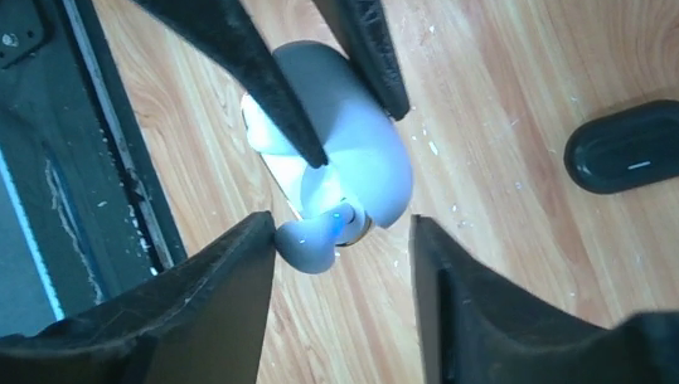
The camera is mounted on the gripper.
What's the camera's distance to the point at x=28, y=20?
17.3 inches

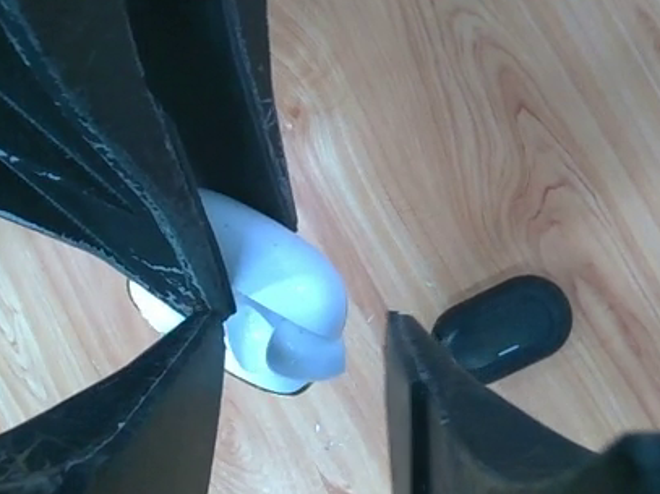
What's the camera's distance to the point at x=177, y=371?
4.4 inches

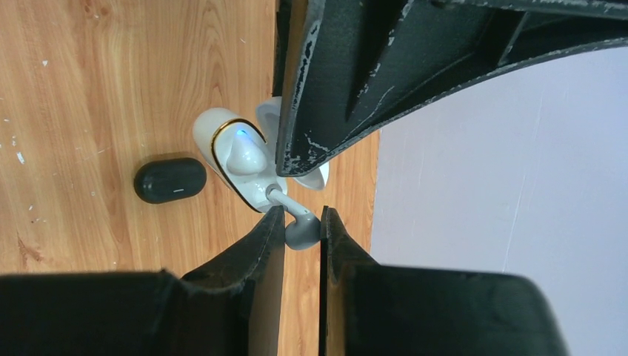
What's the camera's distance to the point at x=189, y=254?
13.6 inches

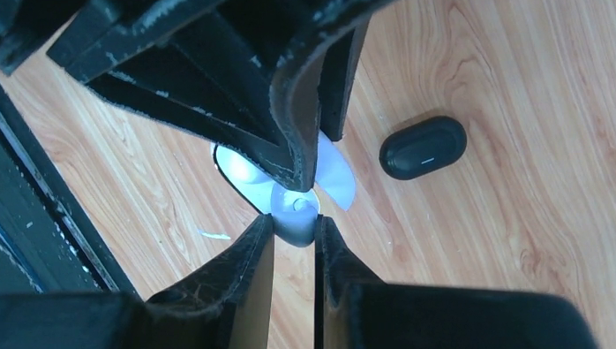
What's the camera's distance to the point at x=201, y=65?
3.6 inches

